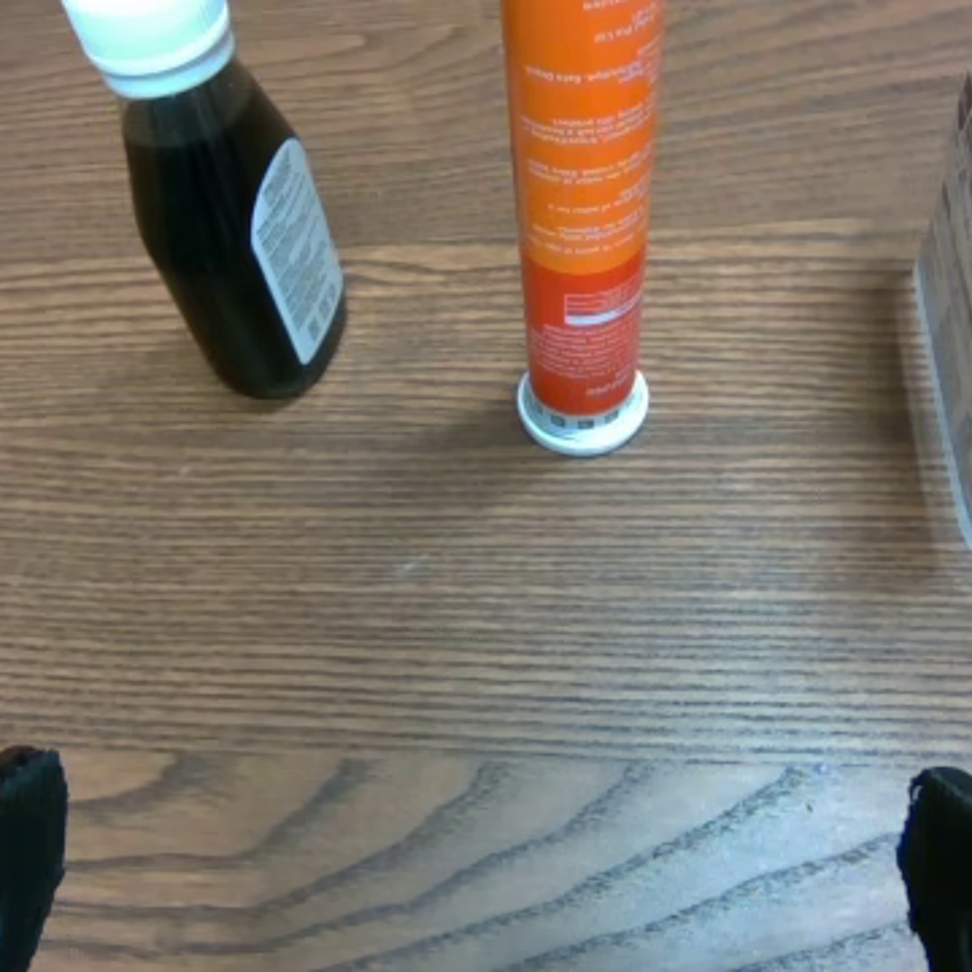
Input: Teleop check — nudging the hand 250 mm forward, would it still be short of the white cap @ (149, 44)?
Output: no
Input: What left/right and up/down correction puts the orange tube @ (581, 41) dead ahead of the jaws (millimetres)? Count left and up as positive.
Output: [-16, 75]
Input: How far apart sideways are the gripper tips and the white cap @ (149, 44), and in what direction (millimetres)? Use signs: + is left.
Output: 63
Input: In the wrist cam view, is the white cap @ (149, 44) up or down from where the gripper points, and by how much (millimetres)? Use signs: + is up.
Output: 75
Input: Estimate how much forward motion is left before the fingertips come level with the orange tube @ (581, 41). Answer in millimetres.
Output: 83
